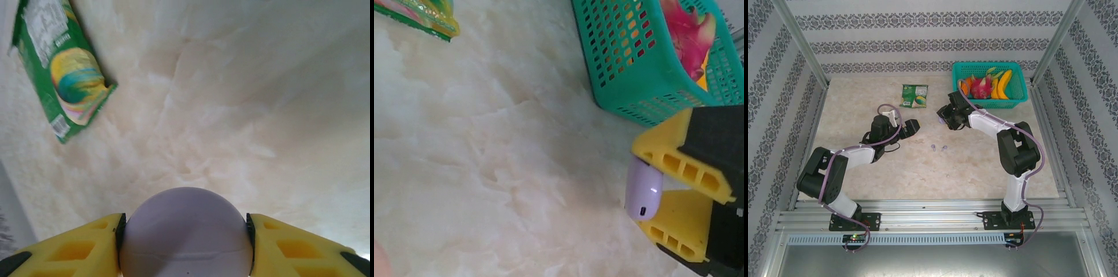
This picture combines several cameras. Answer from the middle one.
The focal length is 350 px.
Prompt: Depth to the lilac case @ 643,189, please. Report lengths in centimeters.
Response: That's 20.7 cm.

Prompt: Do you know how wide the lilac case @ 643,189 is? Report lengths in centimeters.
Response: It measures about 2.1 cm.

